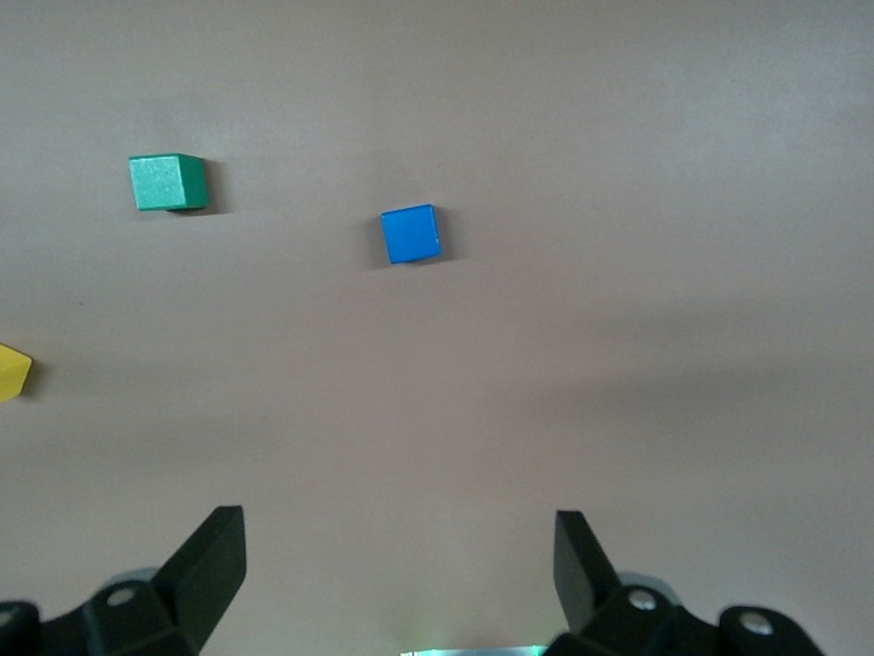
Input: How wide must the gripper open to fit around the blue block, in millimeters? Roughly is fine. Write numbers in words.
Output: Fifty-three millimetres
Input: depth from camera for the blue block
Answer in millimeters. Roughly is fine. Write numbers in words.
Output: Five hundred seven millimetres
